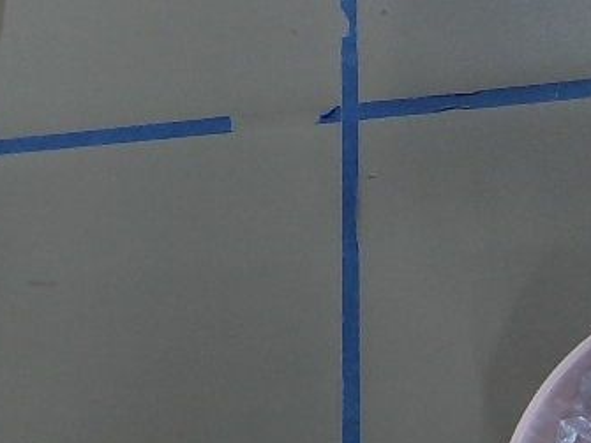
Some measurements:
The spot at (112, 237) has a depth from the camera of 50.0 centimetres.
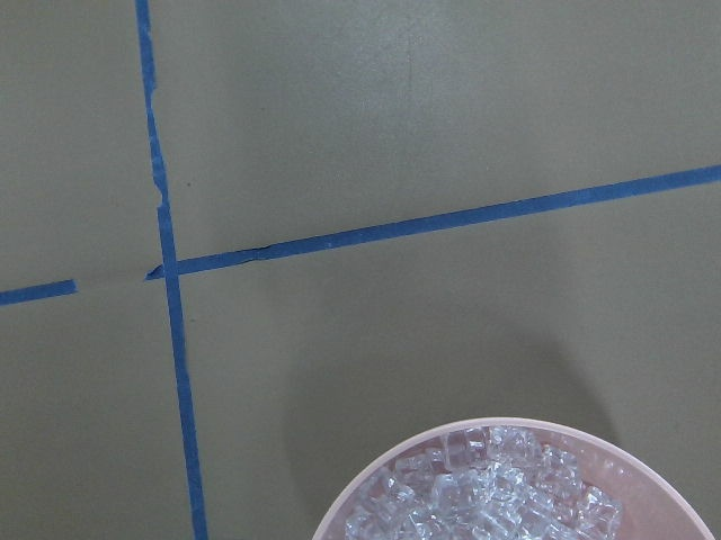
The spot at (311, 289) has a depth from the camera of 35.5 centimetres.
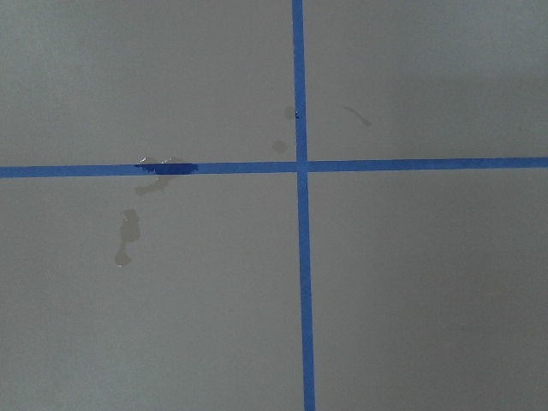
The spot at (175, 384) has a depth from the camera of 36.3 centimetres.
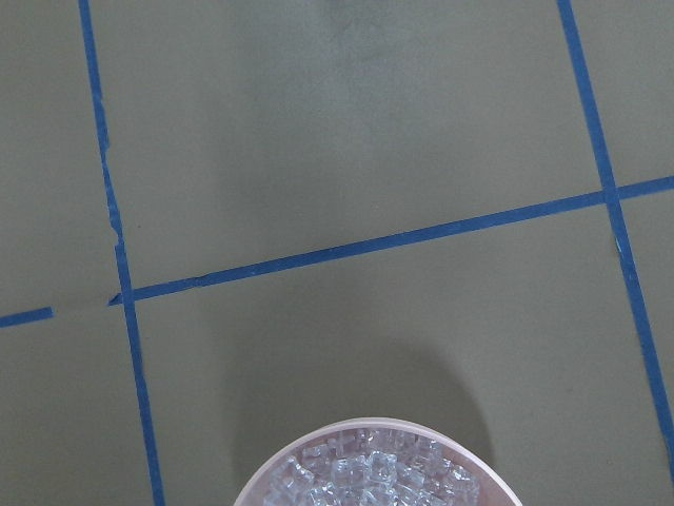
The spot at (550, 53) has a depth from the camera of 38.8 centimetres.
